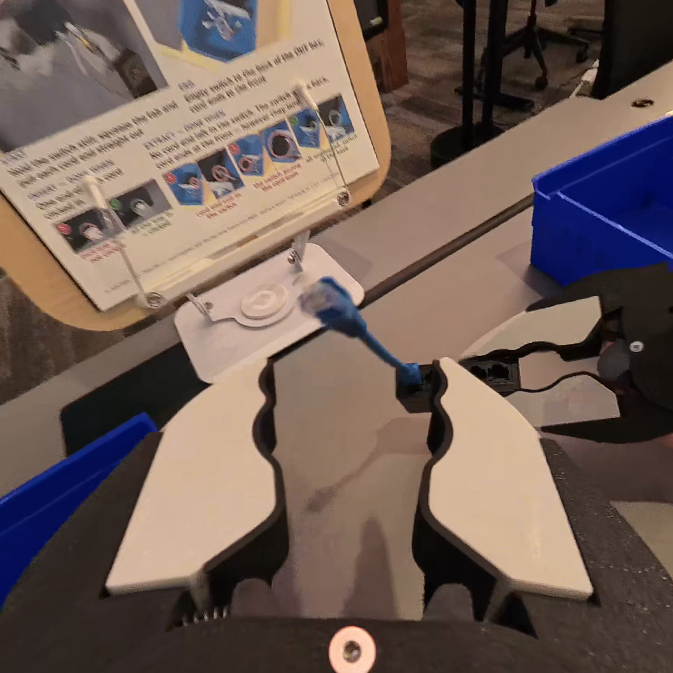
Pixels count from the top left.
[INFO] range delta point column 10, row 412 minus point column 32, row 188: 19 centimeters.
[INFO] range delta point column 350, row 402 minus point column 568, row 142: -24 centimeters.
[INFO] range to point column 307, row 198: 37 centimeters.
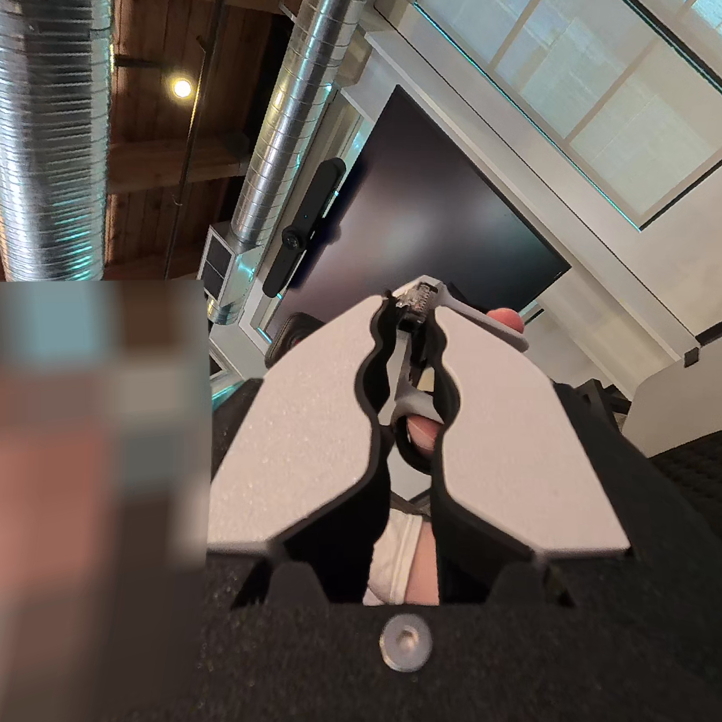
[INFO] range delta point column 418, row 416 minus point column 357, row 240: -185 centimeters.
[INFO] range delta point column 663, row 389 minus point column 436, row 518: 47 centimeters.
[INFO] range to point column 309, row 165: 367 centimeters.
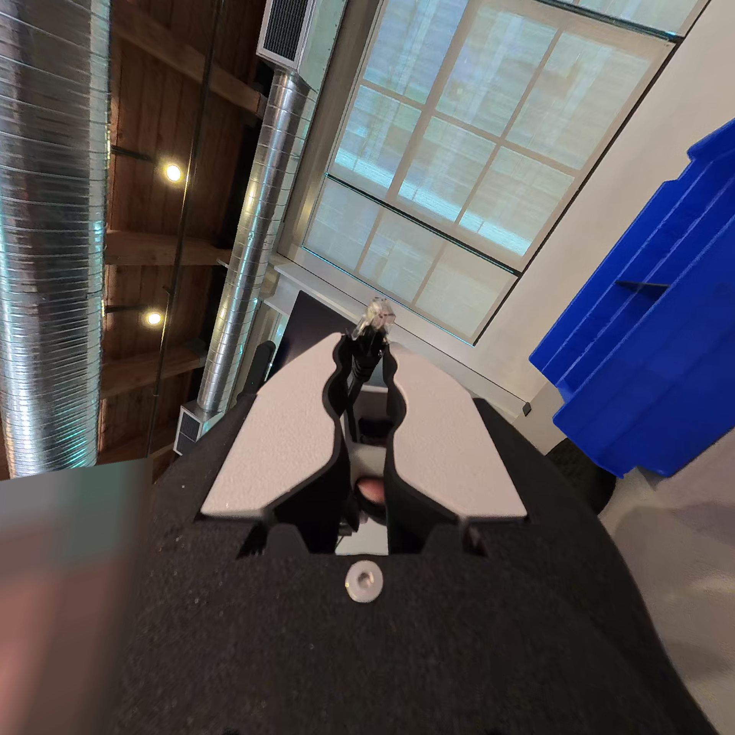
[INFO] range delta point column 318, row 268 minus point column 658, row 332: 302 centimeters.
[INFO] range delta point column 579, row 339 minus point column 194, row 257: -231 centimeters.
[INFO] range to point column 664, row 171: 204 centimeters.
